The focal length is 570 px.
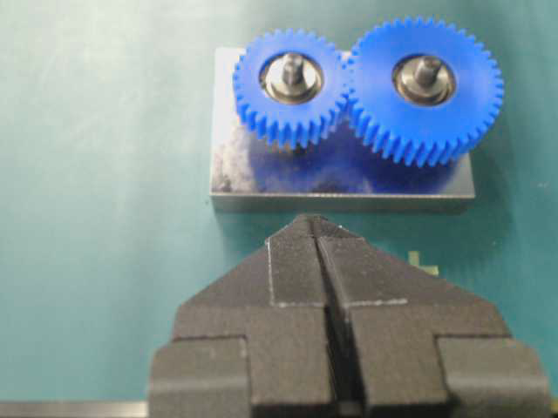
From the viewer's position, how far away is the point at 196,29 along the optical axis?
0.395 m

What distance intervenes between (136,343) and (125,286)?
3.3 centimetres

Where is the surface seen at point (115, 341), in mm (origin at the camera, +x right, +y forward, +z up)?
(-88, 312, -69)

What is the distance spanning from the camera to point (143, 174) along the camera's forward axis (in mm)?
352

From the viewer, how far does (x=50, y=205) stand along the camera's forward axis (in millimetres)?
343

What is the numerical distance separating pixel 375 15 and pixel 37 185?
0.255 m

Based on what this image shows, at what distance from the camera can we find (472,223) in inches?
13.37

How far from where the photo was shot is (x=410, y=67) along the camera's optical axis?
300 mm

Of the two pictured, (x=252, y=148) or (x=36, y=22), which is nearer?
(x=252, y=148)

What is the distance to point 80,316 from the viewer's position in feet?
1.040

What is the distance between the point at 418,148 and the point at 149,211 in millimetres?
161

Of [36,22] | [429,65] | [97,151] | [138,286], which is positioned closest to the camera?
[429,65]

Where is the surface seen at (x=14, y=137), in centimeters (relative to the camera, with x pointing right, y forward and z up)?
(-16.7, 36.1, 5.1)

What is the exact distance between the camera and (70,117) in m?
0.367

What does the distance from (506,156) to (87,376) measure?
0.925ft

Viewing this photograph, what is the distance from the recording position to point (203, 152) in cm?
35.8

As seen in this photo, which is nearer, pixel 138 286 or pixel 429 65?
pixel 429 65

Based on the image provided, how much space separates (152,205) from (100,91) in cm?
9.2

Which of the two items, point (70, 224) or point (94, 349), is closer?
point (94, 349)

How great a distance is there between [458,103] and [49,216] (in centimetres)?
24.3

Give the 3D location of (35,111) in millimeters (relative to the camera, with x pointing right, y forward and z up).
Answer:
(-156, 369, 69)

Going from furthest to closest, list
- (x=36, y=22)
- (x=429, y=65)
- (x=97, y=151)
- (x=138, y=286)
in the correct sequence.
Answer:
(x=36, y=22) > (x=97, y=151) > (x=138, y=286) > (x=429, y=65)

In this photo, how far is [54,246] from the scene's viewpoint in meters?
0.333
